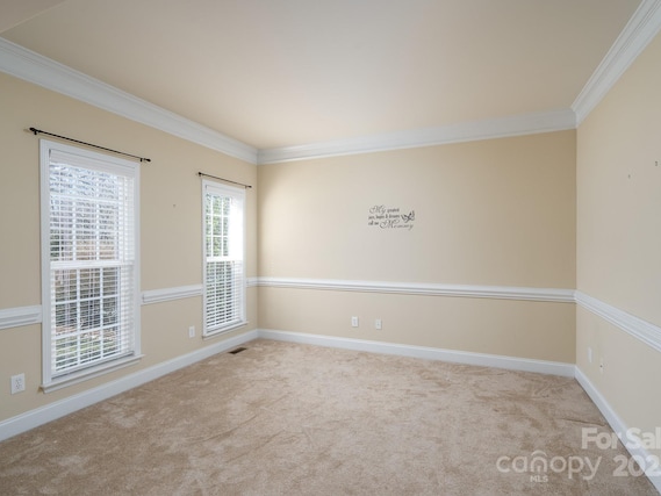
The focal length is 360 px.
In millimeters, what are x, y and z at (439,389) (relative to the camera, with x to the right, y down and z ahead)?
(1056, 1371, 3467)

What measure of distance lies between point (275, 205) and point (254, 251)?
2.52 feet

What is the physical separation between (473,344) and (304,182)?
3.04 m

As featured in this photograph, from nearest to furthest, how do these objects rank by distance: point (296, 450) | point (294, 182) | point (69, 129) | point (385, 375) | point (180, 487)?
point (180, 487)
point (296, 450)
point (69, 129)
point (385, 375)
point (294, 182)

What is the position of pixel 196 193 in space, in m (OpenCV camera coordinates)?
(-1.60, -0.65, 4.28)

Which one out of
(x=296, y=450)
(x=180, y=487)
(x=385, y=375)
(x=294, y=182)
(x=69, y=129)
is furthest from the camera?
(x=294, y=182)

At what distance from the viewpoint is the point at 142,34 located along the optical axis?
7.91 ft

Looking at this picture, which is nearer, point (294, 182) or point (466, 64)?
point (466, 64)

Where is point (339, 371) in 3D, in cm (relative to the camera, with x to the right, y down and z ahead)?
(10, 137, 399)

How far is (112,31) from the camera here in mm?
2380

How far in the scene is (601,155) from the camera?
3.05 meters

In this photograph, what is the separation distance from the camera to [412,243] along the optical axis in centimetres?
451

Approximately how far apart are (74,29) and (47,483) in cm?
282

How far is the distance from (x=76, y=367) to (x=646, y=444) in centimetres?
416

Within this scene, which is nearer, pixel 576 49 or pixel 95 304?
pixel 576 49

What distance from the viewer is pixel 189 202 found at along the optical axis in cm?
419

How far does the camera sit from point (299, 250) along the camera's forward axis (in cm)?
518

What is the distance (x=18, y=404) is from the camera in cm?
264

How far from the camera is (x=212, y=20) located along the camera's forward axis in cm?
226

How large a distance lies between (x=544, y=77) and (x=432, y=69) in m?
1.01

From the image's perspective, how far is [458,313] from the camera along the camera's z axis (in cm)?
428

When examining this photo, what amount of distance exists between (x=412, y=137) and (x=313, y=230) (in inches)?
71.3
